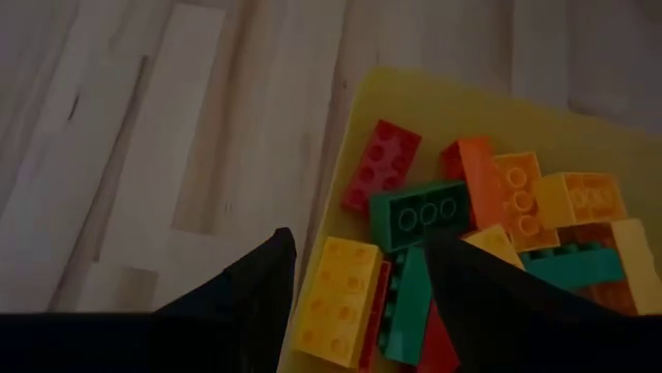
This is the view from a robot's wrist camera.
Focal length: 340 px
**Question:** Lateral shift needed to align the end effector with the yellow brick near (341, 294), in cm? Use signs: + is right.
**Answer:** -0.6

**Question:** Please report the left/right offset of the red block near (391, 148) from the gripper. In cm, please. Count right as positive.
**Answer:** +2.8

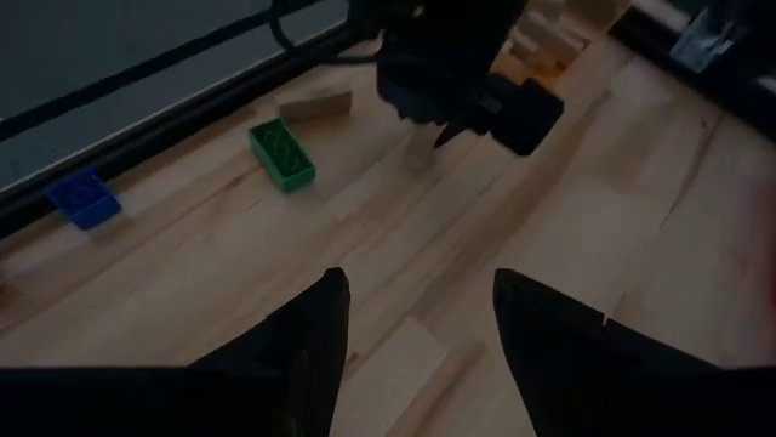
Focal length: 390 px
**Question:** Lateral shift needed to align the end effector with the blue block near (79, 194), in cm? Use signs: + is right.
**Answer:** -24.0

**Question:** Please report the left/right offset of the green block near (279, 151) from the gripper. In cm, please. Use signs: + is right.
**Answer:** -10.9

